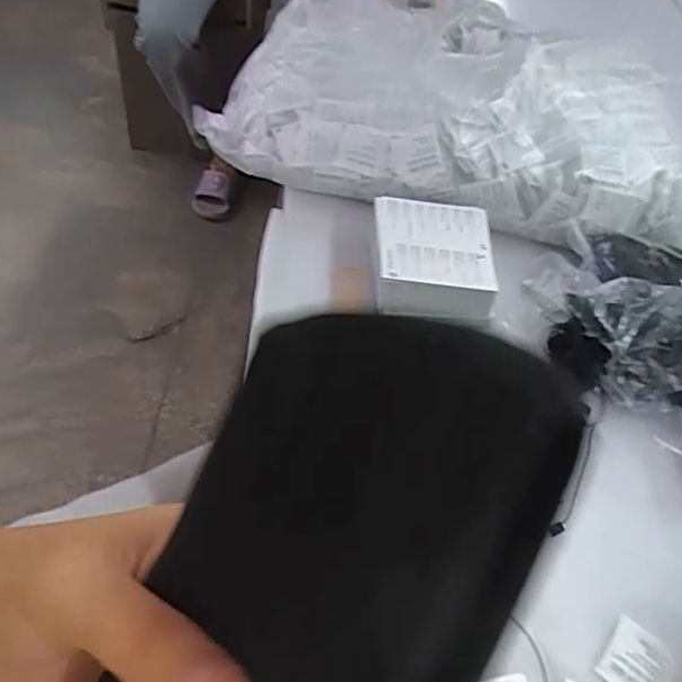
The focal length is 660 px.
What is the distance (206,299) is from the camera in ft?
5.15

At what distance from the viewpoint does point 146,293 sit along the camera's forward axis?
159.5 cm

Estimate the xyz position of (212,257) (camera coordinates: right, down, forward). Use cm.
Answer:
(-32.5, -21.3, 170.2)

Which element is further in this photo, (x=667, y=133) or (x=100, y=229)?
(x=100, y=229)

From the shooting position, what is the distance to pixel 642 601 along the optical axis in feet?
1.31

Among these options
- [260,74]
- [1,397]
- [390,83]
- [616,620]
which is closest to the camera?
[616,620]

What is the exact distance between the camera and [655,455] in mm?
453

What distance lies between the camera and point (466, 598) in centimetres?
11.8

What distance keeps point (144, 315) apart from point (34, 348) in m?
0.23

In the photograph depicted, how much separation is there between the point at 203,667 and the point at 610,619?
322 millimetres

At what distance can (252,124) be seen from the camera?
0.59 meters

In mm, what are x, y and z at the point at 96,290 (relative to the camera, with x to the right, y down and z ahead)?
(-562, -117, 1552)

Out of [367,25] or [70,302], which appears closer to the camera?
[367,25]

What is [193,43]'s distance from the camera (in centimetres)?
145.8

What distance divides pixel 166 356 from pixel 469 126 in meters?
1.05

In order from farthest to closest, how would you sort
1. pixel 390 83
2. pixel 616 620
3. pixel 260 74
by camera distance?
pixel 260 74 > pixel 390 83 > pixel 616 620

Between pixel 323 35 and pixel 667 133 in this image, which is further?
pixel 323 35

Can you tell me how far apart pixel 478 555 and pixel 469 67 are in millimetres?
566

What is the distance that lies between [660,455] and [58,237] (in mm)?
1555

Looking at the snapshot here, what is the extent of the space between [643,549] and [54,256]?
4.930 ft

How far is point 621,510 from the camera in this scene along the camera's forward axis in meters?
0.43

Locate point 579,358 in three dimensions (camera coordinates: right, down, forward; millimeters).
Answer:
(175, 13, 473)

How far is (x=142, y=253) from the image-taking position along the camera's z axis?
1.72m
